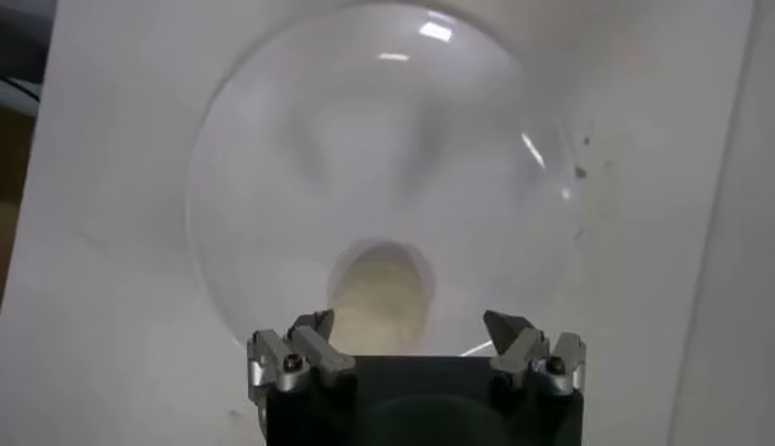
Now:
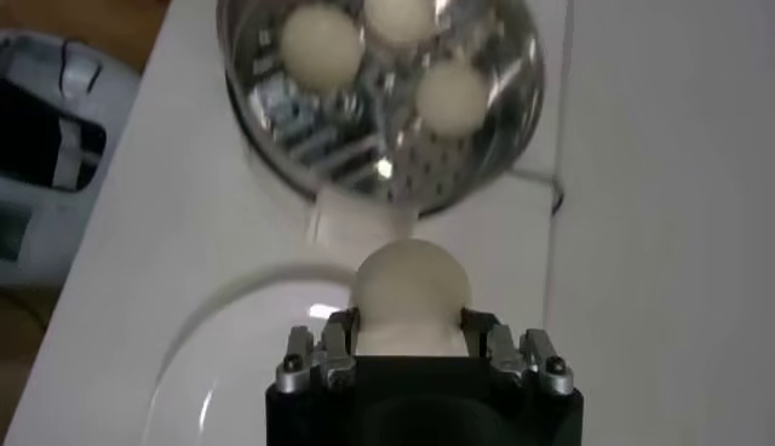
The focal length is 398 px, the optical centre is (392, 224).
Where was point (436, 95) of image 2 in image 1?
out of view
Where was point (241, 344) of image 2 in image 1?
[304, 112]
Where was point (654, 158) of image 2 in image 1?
out of view
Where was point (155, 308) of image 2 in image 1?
[187, 57]
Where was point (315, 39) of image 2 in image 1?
out of view
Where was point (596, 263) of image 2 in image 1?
out of view
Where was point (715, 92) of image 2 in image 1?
out of view
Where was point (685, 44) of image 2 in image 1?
out of view
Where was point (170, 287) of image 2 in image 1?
[203, 30]
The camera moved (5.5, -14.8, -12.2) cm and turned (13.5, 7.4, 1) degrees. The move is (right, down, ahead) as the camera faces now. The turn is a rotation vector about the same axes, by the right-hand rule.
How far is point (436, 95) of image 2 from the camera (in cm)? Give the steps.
In image 1: out of view, so can't triangulate
Depth by eye ~ 39.4 cm
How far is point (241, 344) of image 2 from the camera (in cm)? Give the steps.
In image 1: (304, 112)
Lens distortion: small
Corrected for the turn = (304, 112) rotated by (-13.5, -7.4, -1) degrees = (251, 208)
Shift in y = 208 - 344 = -136 px
Pixels from centre = 208 - 224 = -16 px
Depth = (focal length * move down - pixels from centre * move ahead) / shift = (398 * (-14.8) - (-16) * (-12.2)) / (-136) = (-5890.4 - 195.2) / (-136) = -6085.6 / (-136) = 44.7 cm
